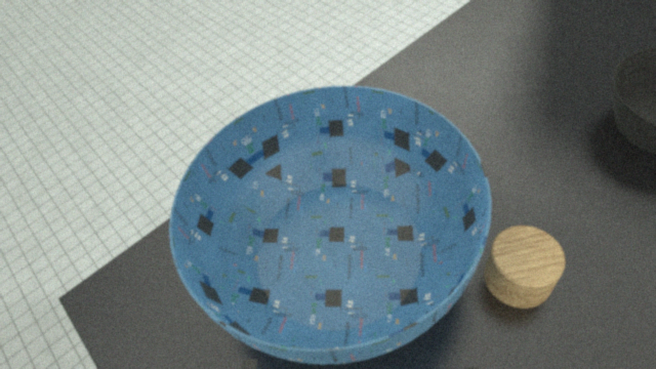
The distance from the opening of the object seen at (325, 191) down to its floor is 0.089 m.
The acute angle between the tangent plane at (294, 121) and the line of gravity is 12 degrees.
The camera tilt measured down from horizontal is 52 degrees.
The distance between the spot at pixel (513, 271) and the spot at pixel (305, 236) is 0.182 m.
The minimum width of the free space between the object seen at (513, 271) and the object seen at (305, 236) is 0.016 m.
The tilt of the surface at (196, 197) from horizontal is 82 degrees.
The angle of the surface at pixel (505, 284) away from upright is 0 degrees.
